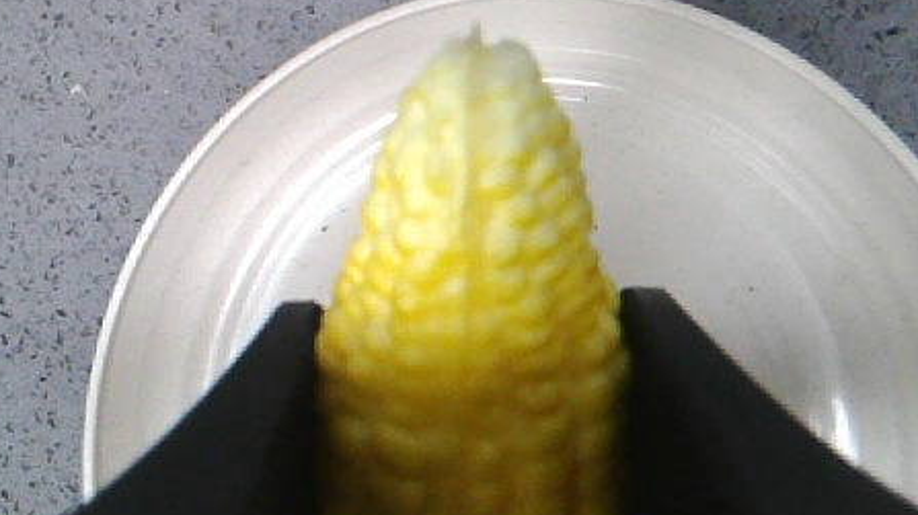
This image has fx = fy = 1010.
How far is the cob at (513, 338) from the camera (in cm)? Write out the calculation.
Actual span: about 3.1 cm
Edge pixels: (319, 338), (619, 338)
Span in the image = 619 - 319 = 300 px
Depth = focal length * actual span / span in the image = 1010 * 3.1 / 300 = 10.4 cm
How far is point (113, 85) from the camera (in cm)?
26.3
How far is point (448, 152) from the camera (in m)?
0.096
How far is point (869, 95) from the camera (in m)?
0.225
